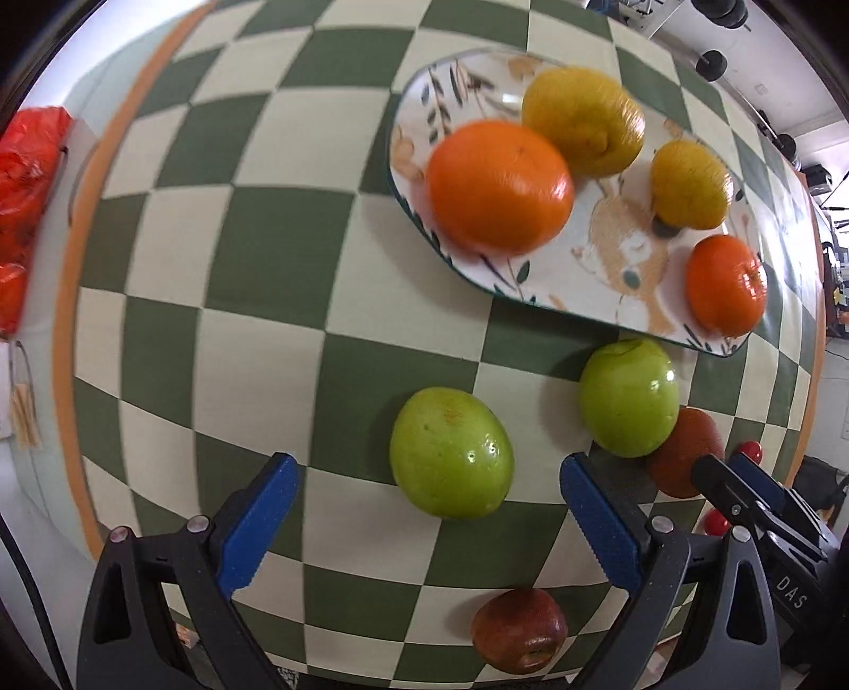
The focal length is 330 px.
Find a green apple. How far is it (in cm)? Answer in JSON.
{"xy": [449, 446], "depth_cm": 11.9}
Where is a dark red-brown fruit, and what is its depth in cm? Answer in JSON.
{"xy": [520, 631], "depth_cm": 13.6}
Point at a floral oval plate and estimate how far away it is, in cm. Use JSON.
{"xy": [608, 269], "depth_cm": 15.1}
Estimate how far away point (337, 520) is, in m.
0.166
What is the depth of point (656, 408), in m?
0.117
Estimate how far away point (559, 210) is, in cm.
10.7
